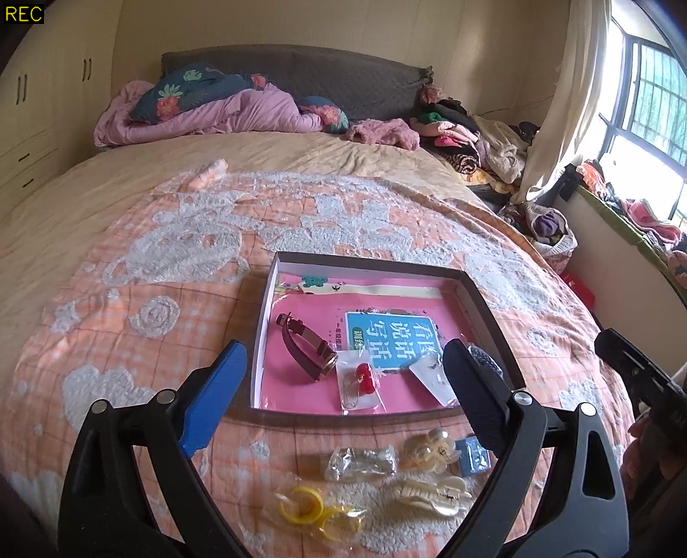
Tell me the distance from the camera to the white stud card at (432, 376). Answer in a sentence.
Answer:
The depth is 10.7 inches.
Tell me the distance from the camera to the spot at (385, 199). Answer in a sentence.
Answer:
That's 26.8 inches.
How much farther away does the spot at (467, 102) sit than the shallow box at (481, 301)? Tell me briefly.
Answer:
About 55.4 inches.
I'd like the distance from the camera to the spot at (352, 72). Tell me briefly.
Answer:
59.7 inches, roughly.
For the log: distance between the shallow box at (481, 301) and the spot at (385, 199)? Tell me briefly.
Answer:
~16.2 inches
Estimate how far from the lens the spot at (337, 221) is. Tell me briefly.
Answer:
About 20.9 inches.
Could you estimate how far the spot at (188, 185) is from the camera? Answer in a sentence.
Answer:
I'd say 21.3 inches.
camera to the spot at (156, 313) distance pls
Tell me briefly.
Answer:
10.8 inches.
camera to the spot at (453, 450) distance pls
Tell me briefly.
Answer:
About 7.7 inches.
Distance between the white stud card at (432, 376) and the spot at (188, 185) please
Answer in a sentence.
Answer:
That's roughly 25.1 inches.
